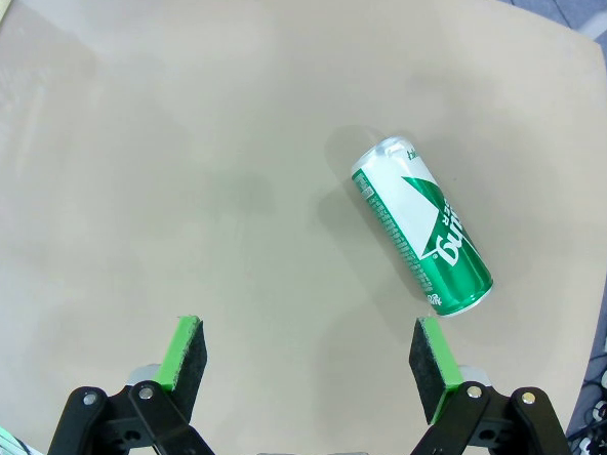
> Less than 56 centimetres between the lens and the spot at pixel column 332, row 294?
yes
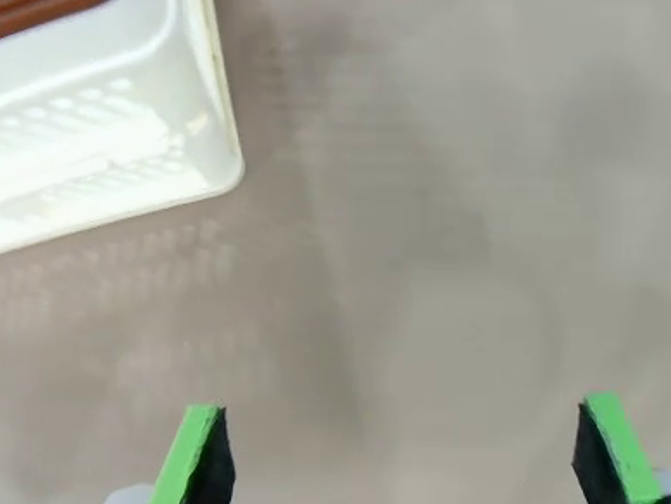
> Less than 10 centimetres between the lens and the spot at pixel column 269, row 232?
no
